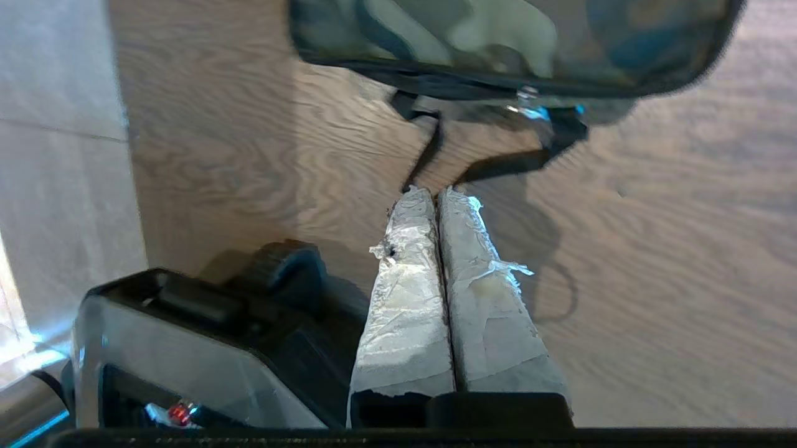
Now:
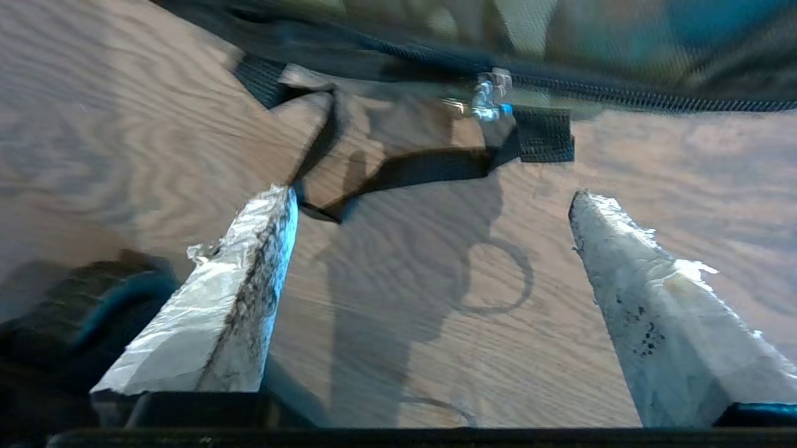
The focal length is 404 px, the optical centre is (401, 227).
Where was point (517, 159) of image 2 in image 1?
[562, 153]
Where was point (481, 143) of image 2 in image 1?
[538, 146]
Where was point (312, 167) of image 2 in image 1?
[420, 170]
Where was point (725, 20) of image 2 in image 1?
[634, 54]
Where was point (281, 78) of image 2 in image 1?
[413, 106]
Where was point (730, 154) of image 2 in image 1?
[726, 140]
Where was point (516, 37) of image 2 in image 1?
[536, 71]
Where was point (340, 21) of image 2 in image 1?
[452, 72]
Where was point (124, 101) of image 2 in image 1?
[300, 135]
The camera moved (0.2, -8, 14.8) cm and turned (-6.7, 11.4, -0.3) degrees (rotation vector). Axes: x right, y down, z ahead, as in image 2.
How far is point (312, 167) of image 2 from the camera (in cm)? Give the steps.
In image 1: (420, 170)
Lens distortion: small
Without the rotation = (420, 170) rotated by (6.7, -11.4, 0.3) degrees = (339, 120)
Shift in y = 120 − 167 = -47 px
Pixels from centre = 120 − 227 = -107 px
Depth = (focal length × move down − pixels from centre × move ahead) / shift = (404 × (-8) − (-107) × 14.8) / (-47) = (-3232 − (-1583.6)) / (-47) = -1648.4 / (-47) = 35.1 cm
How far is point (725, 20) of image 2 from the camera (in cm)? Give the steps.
In image 1: (634, 54)
Lens distortion: small
Without the rotation = (634, 54) rotated by (6.7, -11.4, 0.3) degrees = (547, 15)
Shift in x = 547 − 725 = -178 px
Pixels from centre = 547 − 401 = 146 px
Depth = (focal length × move right − pixels from centre × move ahead) / shift = (404 × 0.2 − 146 × 14.8) / (-178) = (80.8 − 2160.8) / (-178) = -2080 / (-178) = 11.7 cm
